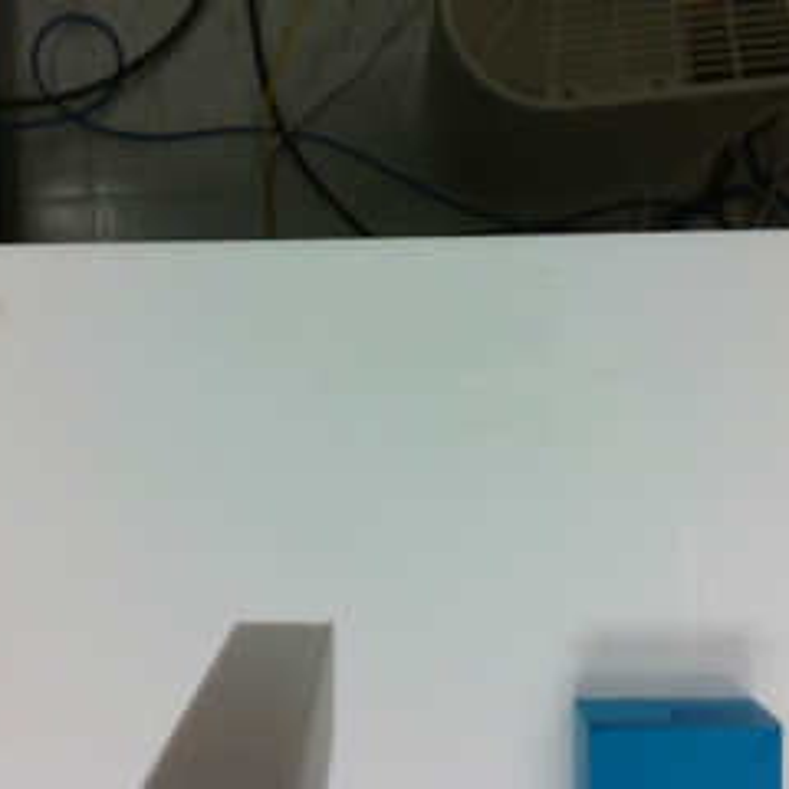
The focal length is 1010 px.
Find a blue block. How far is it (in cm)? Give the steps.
Pixel: (636, 744)
Edge pixels: (576, 744), (780, 744)
Size in pixels = 780 − 576 = 204 px
True size ≈ 7.4 cm
Distance = focal length × true size ÷ size in pixels = 1010 × 7.4 ÷ 204 = 36.6 cm
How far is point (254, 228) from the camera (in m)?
1.303
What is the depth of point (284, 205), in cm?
130.0
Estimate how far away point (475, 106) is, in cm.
94.7
